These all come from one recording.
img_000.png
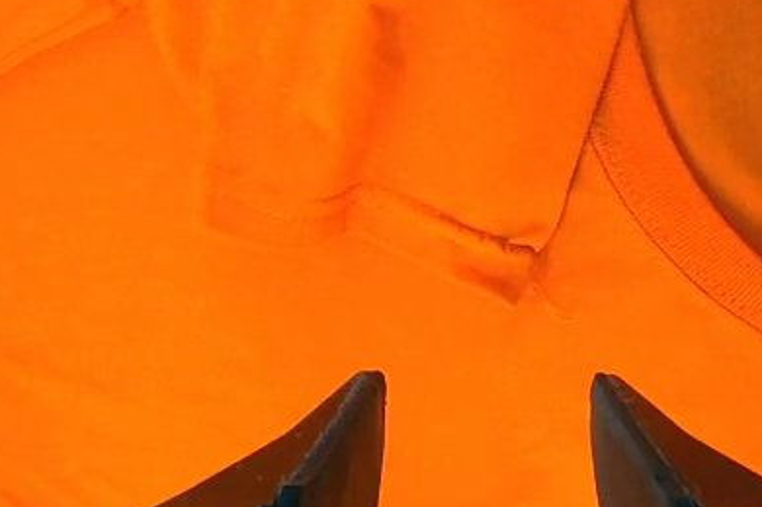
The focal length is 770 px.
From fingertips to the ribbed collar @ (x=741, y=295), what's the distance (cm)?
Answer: The gap between the jaw tips and the ribbed collar @ (x=741, y=295) is about 8.9cm.
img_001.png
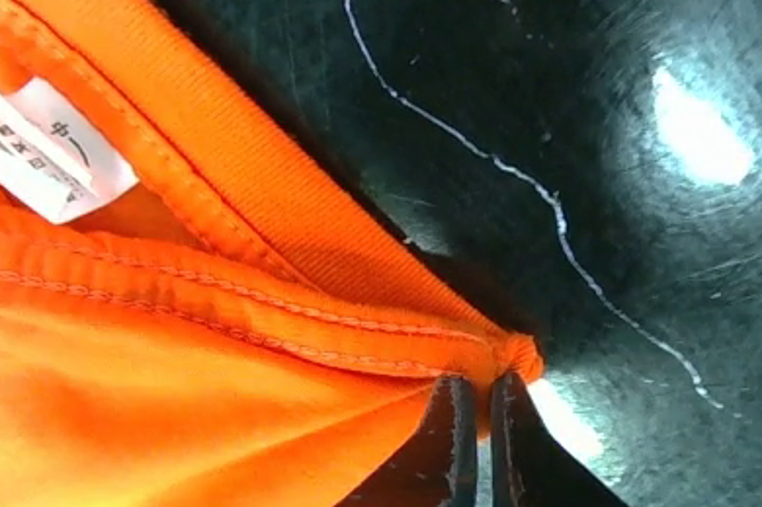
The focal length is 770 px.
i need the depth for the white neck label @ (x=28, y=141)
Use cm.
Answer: The distance between the lens and the white neck label @ (x=28, y=141) is 13.7cm.
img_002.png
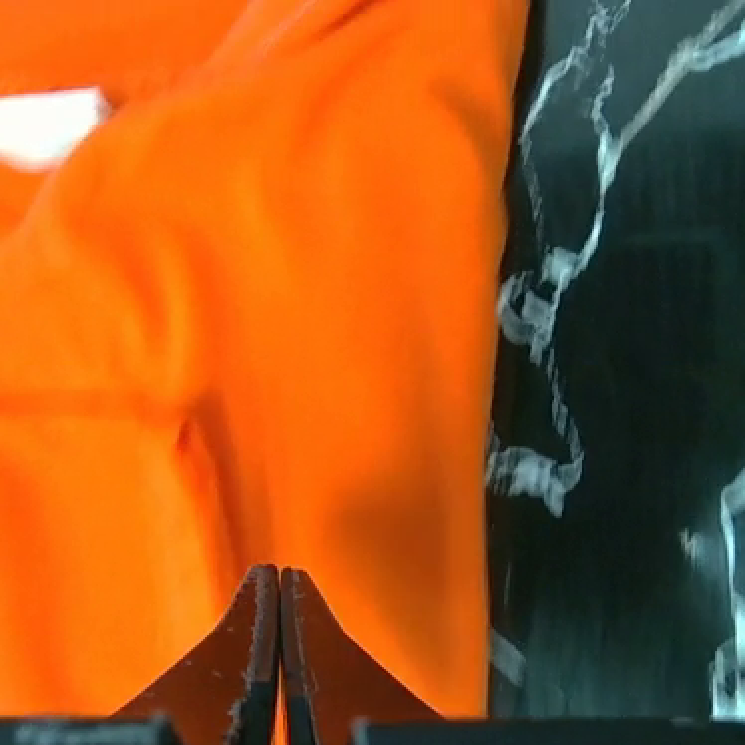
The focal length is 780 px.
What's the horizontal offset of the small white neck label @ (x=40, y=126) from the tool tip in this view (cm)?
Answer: The left-right offset of the small white neck label @ (x=40, y=126) with respect to the end effector is 5.1cm left.
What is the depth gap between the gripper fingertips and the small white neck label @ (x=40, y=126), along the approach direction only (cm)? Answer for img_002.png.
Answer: The along-axis distance from the fingertips to the small white neck label @ (x=40, y=126) works out to 8.4cm.
